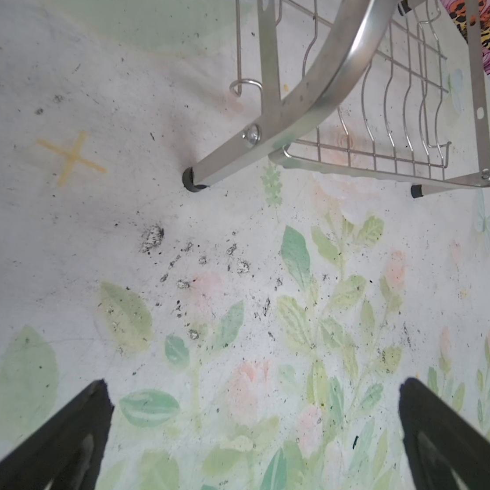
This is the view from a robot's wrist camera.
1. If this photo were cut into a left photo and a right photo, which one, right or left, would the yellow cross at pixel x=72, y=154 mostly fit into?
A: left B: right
A: left
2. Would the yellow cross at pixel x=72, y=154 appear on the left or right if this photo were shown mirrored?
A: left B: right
B: right
